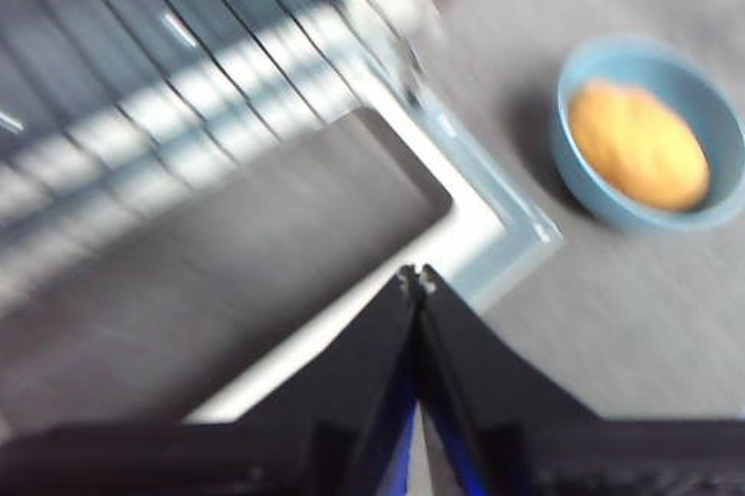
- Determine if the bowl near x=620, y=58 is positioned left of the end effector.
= No.
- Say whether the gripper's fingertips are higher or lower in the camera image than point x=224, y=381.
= Higher.
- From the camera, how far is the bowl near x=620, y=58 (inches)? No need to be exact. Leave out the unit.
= 17
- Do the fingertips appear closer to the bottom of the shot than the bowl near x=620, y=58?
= Yes.
